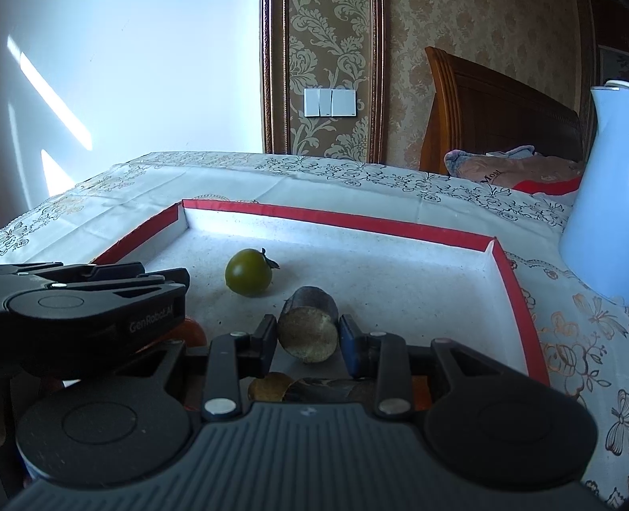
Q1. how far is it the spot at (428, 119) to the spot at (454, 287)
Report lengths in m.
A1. 1.025 m

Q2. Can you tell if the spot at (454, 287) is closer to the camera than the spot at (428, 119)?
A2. Yes

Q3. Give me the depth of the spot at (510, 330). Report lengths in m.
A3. 0.169 m

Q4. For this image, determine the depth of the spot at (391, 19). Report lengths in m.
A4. 0.794 m

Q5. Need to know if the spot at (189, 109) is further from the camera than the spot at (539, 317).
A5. Yes

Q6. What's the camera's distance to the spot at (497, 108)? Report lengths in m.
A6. 1.043 m

